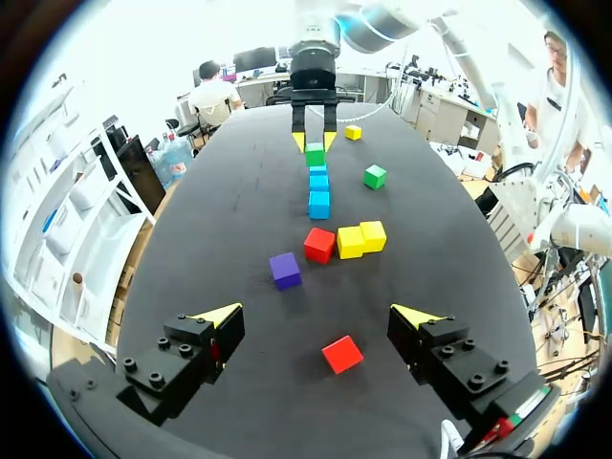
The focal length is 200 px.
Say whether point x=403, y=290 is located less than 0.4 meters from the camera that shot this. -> yes
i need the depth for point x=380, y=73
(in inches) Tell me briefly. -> In this image, the depth of point x=380, y=73 is roughly 75.3 inches.
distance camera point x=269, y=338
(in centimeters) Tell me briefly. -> Measured from the camera, point x=269, y=338 is 20.3 centimeters away.
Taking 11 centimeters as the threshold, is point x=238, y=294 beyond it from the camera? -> yes
